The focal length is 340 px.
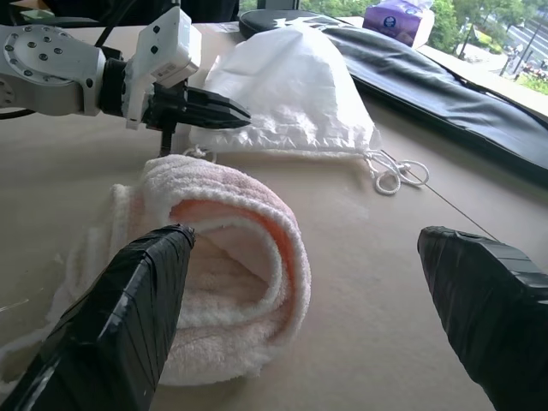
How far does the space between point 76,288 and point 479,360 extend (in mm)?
192

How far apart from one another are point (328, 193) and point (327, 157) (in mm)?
58

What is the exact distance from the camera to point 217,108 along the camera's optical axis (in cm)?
29.8

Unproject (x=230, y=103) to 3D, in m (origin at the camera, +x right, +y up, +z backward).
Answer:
(-0.033, 0.094, -0.307)

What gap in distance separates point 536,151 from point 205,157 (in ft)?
1.183

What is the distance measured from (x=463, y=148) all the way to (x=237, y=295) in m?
0.364

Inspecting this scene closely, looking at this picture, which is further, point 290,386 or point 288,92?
point 288,92

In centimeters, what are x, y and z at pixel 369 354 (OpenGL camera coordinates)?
(6.2, -8.9, -20.5)

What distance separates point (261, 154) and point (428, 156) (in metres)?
0.196

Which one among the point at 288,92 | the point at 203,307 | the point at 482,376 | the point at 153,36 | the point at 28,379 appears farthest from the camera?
the point at 288,92

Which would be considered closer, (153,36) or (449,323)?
(449,323)

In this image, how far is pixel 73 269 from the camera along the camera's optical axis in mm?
200

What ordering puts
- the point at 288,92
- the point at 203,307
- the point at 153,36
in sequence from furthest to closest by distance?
the point at 288,92 > the point at 153,36 > the point at 203,307

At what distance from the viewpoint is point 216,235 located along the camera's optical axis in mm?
203

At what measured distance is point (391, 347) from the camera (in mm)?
210

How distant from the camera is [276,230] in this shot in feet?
0.603

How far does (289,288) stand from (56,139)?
269 millimetres

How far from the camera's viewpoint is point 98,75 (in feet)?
0.857

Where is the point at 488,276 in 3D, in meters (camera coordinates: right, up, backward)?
(0.045, -0.014, -0.068)

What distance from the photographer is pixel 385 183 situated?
340mm

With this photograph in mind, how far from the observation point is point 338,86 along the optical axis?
1.219 ft

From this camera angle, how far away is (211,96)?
297 mm

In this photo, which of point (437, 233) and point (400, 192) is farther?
point (400, 192)
